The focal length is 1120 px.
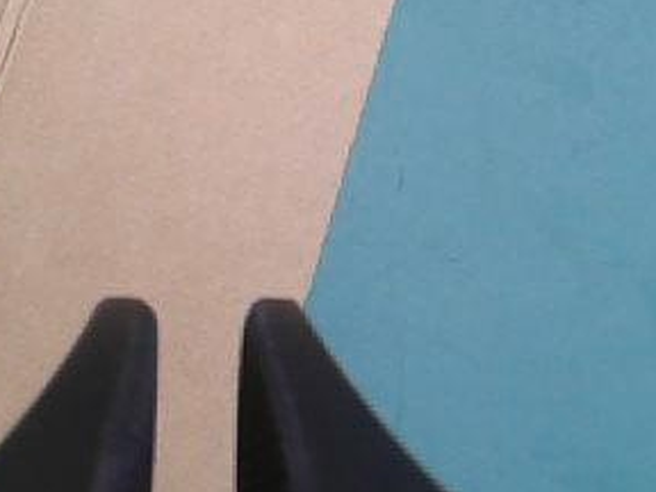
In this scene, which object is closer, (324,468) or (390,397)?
(324,468)

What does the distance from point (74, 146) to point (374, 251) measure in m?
0.086

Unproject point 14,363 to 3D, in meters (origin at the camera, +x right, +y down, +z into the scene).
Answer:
(-0.081, 0.031, 0.293)

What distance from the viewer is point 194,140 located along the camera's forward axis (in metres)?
0.305

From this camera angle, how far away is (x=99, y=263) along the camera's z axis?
29.9 centimetres

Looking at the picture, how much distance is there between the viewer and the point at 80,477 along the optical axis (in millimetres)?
85

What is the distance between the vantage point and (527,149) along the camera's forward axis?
322mm

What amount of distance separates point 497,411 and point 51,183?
5.25 inches

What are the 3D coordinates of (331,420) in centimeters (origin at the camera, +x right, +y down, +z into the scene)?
(0.0, 1.4, 9.6)

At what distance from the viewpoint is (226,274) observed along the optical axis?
0.305 m

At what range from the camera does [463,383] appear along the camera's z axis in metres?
0.316

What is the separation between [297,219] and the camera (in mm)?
309

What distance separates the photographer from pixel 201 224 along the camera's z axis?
0.304m

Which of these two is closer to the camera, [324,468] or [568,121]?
[324,468]

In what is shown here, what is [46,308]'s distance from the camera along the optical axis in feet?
0.970

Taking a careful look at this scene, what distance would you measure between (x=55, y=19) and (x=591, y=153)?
0.153 metres

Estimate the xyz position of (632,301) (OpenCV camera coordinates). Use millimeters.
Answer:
(81, 14, 325)

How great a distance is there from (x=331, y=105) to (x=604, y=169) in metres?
0.078

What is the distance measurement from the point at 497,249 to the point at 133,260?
0.099 meters

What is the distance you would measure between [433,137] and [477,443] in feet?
0.267

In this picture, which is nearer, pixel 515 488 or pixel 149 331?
pixel 149 331
